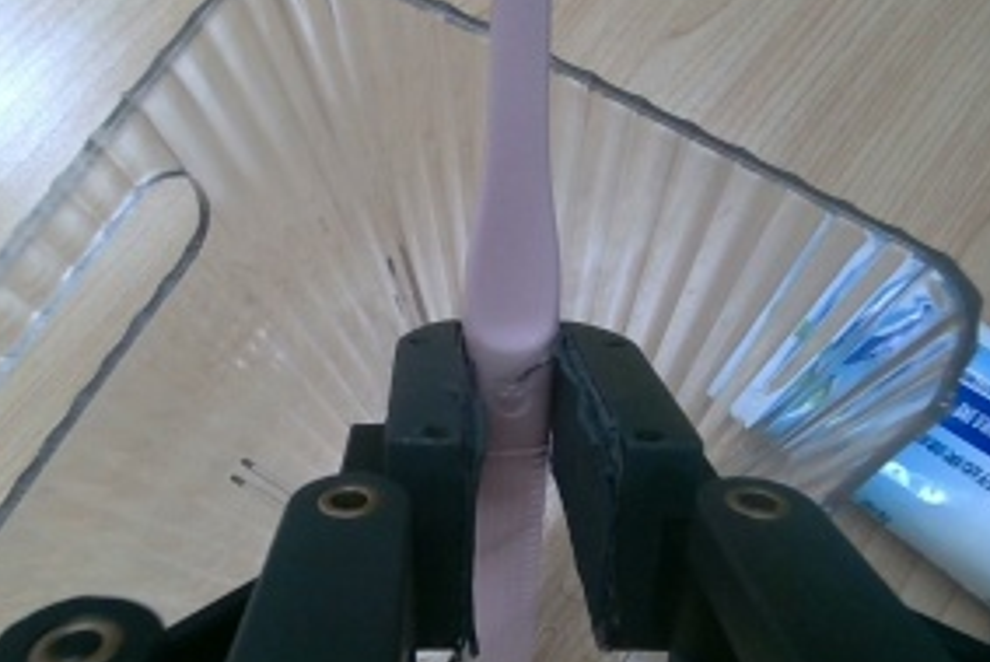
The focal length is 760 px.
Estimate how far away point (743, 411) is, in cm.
18.2
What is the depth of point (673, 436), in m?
0.08
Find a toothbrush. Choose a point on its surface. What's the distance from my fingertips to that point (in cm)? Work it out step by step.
Where the fingertips would meet: at (495, 366), depth ≈ 10.8 cm
Toothbrush: at (508, 316), depth ≈ 9.8 cm
Forward = object depth − fingertip depth = 9.8 − 10.8 = -1.0 cm
Right of the fingertips ≈ 0.1 cm
Down from the fingertips ≈ -0.6 cm
Total distance = √(forward² + right² + down²) = √((-1.0)² + 0.1² + (-0.6)²) = 1.2 cm
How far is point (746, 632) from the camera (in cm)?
6.5
